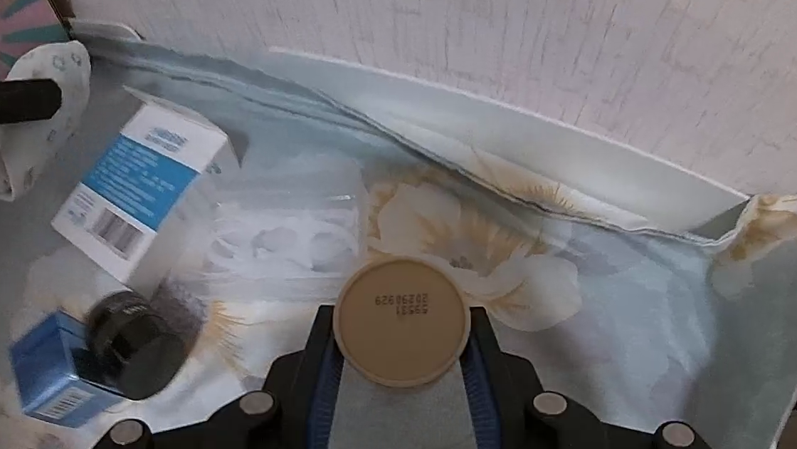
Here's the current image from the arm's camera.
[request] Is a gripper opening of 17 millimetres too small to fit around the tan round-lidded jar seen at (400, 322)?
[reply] yes
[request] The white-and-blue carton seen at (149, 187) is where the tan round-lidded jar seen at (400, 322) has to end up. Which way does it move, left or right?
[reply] left
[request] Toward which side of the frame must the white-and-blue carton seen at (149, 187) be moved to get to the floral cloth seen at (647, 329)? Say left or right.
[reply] right
